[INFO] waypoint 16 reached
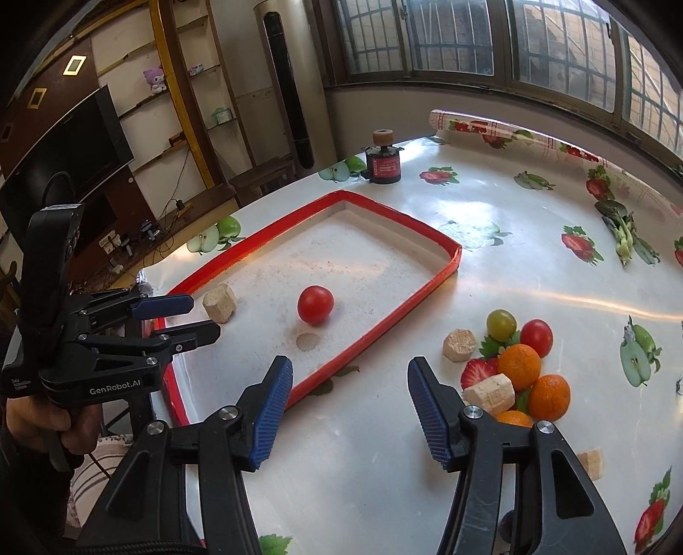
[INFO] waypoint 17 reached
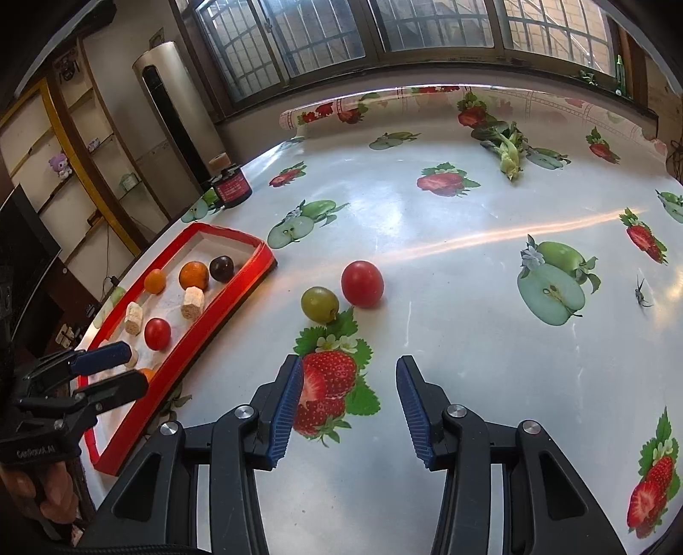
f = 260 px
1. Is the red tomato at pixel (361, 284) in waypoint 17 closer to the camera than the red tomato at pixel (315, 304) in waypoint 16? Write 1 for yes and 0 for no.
1
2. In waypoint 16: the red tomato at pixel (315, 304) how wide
3.2 cm
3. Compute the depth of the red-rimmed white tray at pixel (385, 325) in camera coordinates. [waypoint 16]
20.1 cm
